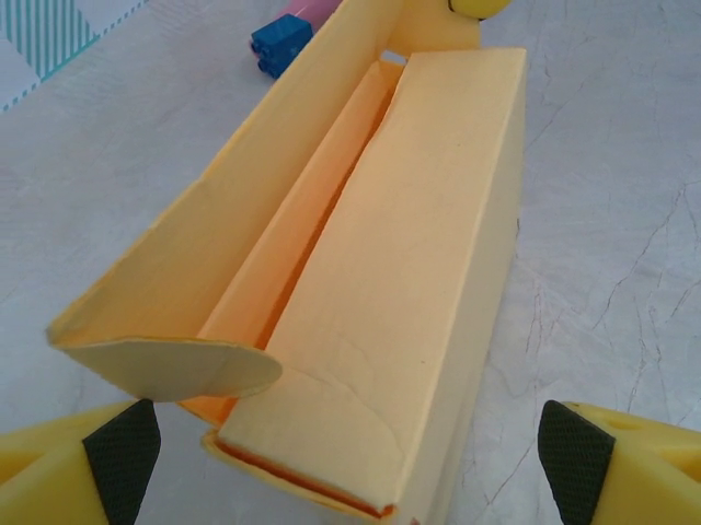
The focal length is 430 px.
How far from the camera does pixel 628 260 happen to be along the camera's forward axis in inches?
8.05

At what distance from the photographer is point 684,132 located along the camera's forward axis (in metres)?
0.245

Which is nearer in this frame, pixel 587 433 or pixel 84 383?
pixel 587 433

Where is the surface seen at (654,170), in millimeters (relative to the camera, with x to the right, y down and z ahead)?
(170, -51, 233)

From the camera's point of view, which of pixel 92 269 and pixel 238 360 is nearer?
pixel 238 360

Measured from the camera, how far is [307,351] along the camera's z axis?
10.1cm

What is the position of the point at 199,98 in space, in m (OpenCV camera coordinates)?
(-0.121, -0.138, 0.358)

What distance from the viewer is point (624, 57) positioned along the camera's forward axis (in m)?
0.294

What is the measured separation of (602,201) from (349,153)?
161 mm

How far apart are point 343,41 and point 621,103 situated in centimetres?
22.9

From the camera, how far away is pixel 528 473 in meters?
0.161

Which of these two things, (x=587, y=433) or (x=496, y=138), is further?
(x=496, y=138)

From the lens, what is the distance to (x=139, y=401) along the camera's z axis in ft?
0.284

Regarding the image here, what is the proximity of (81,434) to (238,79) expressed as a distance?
35.0 cm

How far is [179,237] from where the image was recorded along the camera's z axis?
88 mm

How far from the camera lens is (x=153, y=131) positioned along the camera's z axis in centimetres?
34.0

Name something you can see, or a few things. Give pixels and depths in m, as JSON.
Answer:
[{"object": "paper box", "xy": [404, 251], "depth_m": 0.111}]
